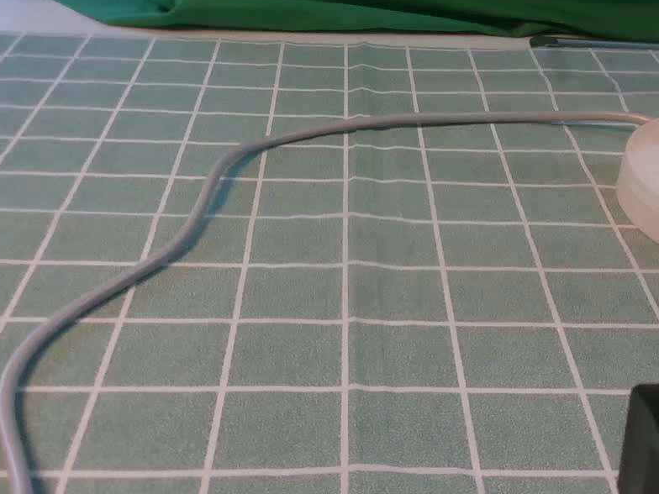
how far the spot at pixel 635,179 from the spot at pixel 553,100
(A) 14.7 centimeters (B) 9.1 centimeters
Answer: A
What depth would a depth sensor at the camera report for the spot at pixel 392,6?
(A) 17.4 centimeters (B) 26.7 centimeters (C) 63.0 centimeters (D) 41.0 centimeters
Answer: C
Need the farther of the spot at pixel 553,100 and the spot at pixel 503,264 from the camera.
(A) the spot at pixel 503,264 (B) the spot at pixel 553,100
Answer: B
closer one? the spot at pixel 635,179 / the spot at pixel 529,25
(A) the spot at pixel 635,179 (B) the spot at pixel 529,25
Answer: A
